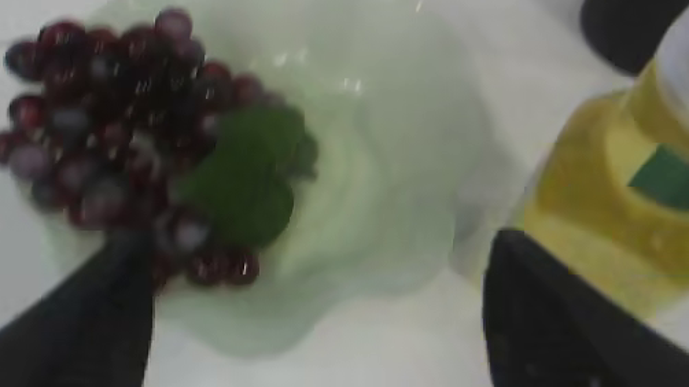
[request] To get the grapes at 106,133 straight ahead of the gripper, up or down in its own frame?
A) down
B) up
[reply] A
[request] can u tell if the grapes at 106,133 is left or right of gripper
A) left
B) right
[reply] A
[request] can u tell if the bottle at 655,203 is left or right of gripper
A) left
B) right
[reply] B
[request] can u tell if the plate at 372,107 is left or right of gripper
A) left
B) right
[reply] B
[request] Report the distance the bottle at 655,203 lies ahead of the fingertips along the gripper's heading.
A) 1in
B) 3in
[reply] B
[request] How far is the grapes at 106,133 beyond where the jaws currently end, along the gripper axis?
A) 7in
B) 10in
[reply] A
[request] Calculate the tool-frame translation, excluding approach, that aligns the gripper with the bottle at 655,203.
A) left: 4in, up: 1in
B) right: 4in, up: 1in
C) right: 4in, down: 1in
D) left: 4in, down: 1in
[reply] C
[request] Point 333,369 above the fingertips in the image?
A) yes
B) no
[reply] B
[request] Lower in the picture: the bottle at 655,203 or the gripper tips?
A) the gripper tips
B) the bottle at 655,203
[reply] A
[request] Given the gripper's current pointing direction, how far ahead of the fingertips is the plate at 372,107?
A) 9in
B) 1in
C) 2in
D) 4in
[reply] A
